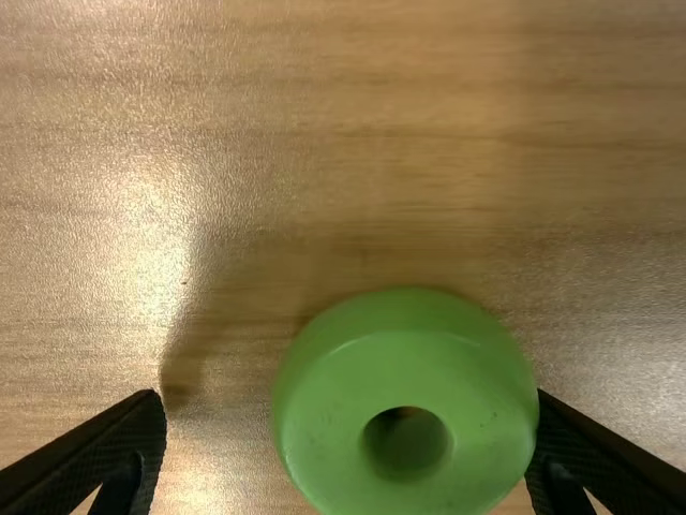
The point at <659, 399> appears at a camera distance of 0.097 m.
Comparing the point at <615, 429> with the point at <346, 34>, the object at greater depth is the point at <615, 429>.
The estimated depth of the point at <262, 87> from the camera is 0.078 m.
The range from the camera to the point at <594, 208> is 0.083 m.
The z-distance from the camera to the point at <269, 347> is 0.095 m.
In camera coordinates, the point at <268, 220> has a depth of 0.086 m.
